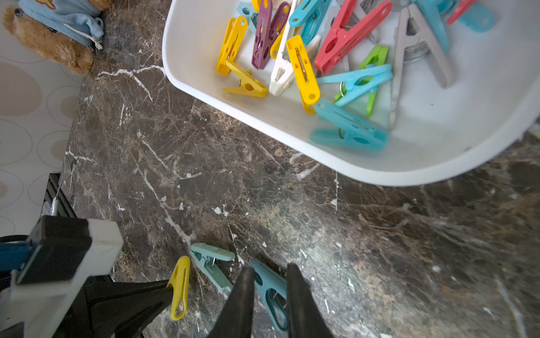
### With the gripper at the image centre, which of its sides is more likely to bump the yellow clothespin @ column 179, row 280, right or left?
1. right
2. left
2

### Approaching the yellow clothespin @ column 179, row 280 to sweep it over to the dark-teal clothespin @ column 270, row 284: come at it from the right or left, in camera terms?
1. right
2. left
2

